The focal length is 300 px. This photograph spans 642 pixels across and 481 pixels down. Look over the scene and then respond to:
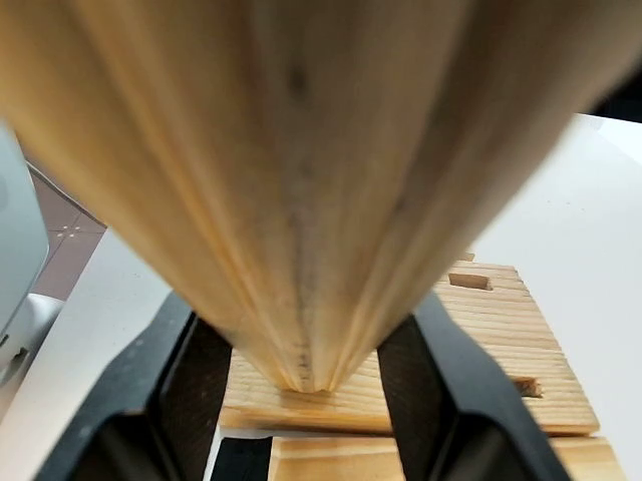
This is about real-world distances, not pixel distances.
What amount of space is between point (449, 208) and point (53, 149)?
5.2cm

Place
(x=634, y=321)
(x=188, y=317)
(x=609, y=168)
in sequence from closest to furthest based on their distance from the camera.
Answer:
1. (x=188, y=317)
2. (x=634, y=321)
3. (x=609, y=168)

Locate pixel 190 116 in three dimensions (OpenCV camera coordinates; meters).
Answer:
(-0.014, -0.016, 0.034)

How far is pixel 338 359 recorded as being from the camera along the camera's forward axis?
0.081 m

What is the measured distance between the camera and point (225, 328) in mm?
70

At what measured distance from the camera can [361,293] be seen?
0.058 metres

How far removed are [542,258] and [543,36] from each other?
0.345 metres

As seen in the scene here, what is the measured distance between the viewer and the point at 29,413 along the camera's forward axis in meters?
0.174

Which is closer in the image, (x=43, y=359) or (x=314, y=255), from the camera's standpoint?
(x=314, y=255)

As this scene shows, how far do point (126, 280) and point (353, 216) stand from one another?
0.821 feet

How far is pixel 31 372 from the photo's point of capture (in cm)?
18.9

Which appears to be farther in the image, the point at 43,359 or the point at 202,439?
the point at 43,359

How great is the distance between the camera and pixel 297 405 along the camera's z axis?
0.121 metres

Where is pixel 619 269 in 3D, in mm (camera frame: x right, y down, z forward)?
(309, 11, 307)

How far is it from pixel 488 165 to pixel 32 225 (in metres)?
0.255

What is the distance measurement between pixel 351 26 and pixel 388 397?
0.075 m

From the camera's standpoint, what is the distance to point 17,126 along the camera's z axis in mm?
35

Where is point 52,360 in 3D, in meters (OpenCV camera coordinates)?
(-0.170, 0.066, 0.196)

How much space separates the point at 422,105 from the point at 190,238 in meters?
0.038

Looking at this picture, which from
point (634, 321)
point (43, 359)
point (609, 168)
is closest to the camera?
point (43, 359)

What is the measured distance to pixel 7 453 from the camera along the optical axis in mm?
159

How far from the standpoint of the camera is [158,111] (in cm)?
3.4

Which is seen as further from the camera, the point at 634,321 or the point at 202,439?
the point at 634,321
